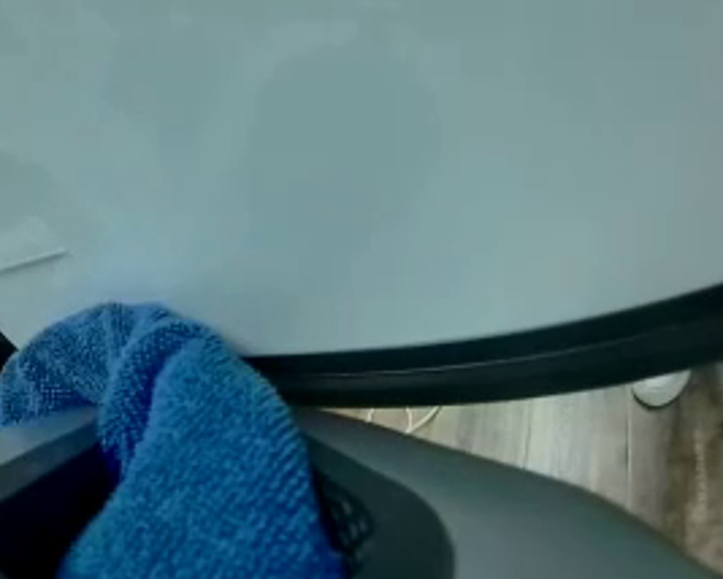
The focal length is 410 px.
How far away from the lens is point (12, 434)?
0.06 metres

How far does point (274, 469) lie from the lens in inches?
2.97

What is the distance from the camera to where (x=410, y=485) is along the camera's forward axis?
0.253 ft

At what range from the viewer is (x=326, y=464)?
8.4 cm

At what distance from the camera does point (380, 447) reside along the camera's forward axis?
0.09 m

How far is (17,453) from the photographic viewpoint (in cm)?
5.9

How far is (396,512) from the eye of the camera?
72mm

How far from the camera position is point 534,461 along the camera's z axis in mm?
792
